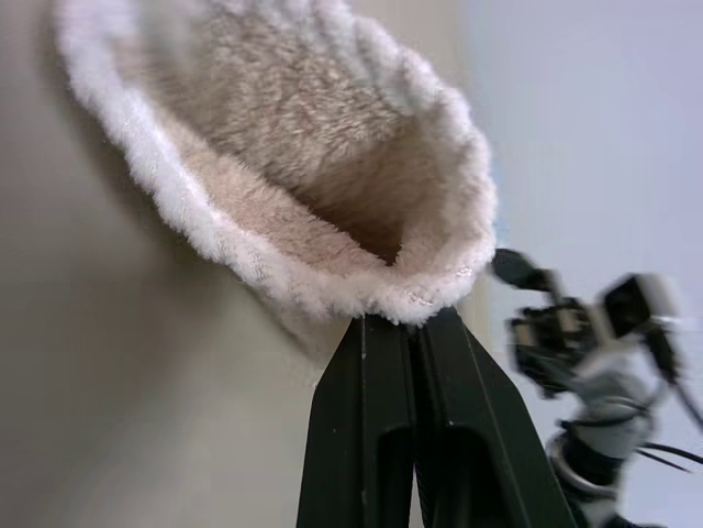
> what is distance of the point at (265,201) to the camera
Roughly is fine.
~11cm
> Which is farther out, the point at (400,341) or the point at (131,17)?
the point at (131,17)
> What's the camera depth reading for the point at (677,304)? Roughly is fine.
~30cm
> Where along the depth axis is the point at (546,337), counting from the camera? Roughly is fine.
~34cm
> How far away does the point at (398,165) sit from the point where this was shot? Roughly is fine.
~10cm
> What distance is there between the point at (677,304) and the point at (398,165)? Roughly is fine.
~30cm
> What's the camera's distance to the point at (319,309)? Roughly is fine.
~8cm
